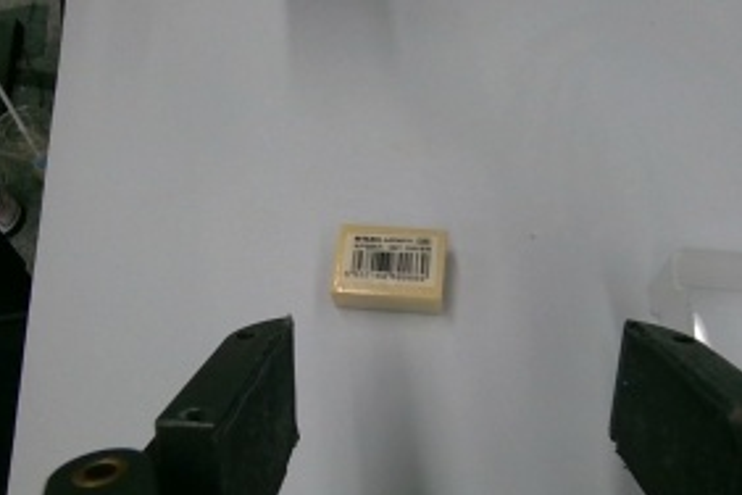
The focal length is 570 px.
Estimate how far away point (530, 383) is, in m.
0.164
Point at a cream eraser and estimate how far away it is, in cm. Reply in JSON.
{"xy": [390, 259], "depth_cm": 16.5}
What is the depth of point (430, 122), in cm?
20.0
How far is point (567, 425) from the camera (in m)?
0.159
